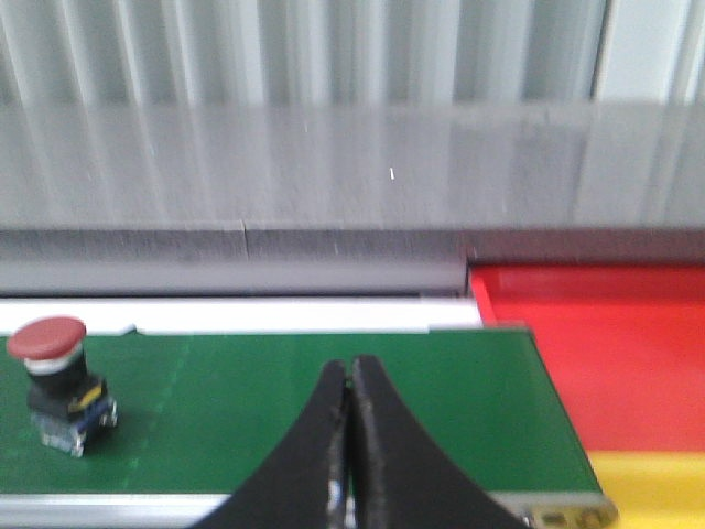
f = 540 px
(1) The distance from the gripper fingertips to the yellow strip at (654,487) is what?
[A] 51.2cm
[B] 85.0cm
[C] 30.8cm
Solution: C
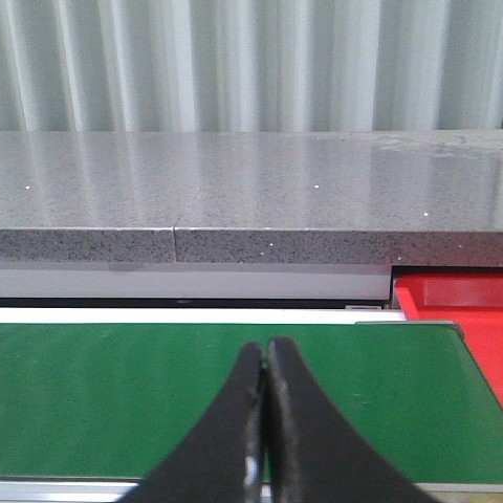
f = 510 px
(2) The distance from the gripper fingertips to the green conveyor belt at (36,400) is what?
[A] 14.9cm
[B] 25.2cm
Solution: B
